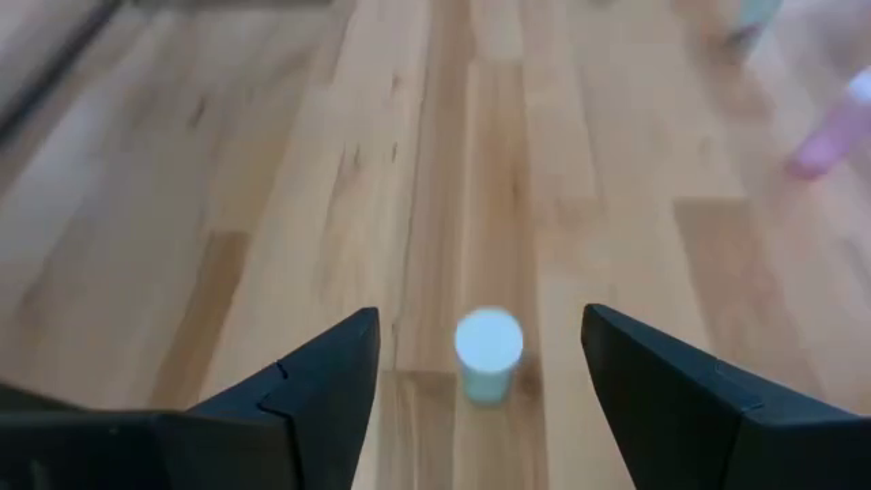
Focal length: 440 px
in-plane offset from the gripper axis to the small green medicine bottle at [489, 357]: right by 0.008 m, down by 0.039 m
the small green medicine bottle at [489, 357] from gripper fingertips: 0.060 m
